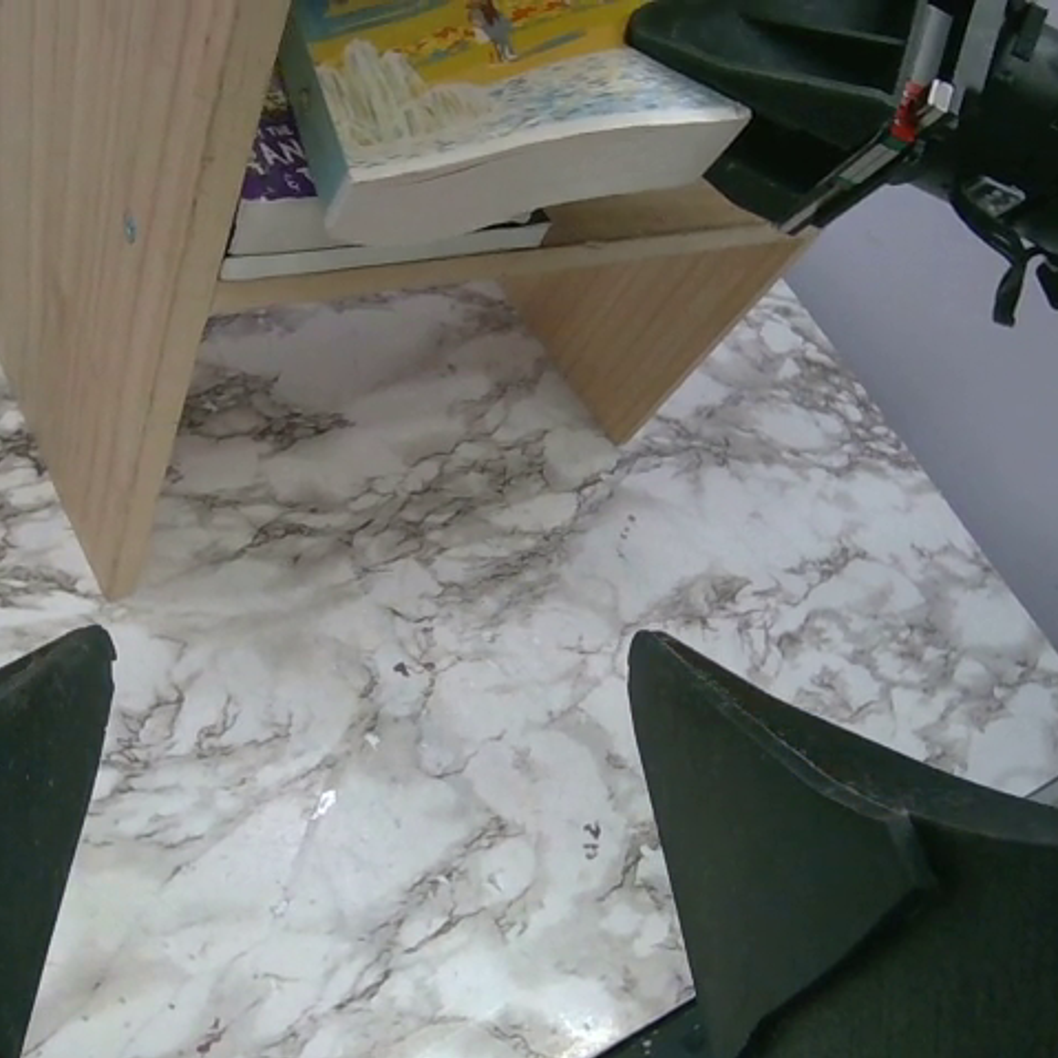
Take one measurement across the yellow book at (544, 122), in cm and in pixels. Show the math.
Real span ≈ 13.8 cm
Edges: (299, 122), (743, 122)
Apparent span = 743 - 299 = 444 px
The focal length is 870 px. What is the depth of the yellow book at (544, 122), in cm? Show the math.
Distance from the camera = focal length × real span / apparent span = 870 × 13.8 / 444 = 27.0 cm
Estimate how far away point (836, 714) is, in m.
0.587
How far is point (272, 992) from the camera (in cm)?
37.2
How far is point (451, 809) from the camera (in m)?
0.447
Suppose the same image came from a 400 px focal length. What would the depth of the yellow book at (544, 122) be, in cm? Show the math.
Distance from the camera = focal length × real span / apparent span = 400 × 13.8 / 444 = 12.4 cm
